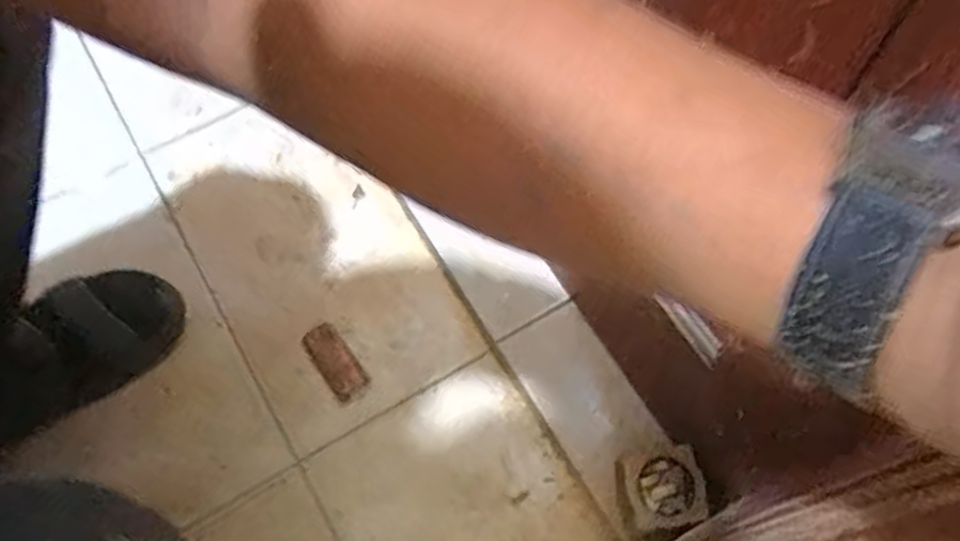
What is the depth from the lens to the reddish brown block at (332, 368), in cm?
76.1
